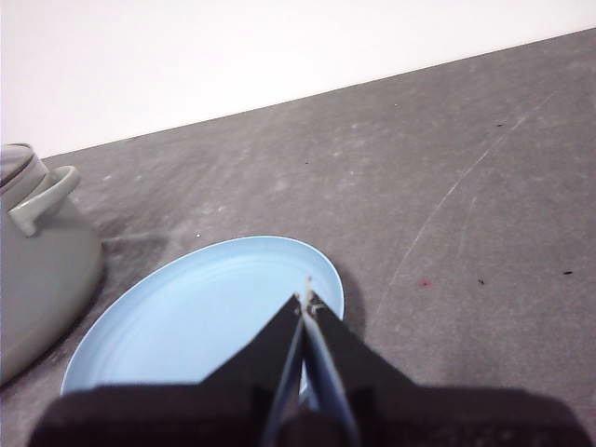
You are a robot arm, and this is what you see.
Operator: Let me know the depth of the spot at pixel (137,210).
Robot: approx. 21.9 in
Operator: the depth at the spot at pixel (5,393)?
Robot: approx. 12.9 in
Operator: For this photo, is the spot at pixel (43,20) or the spot at pixel (492,112) closer to the camera?
Robot: the spot at pixel (492,112)
Operator: What distance separates the plate seen at (185,318) from the camera?
Robot: approx. 13.2 in
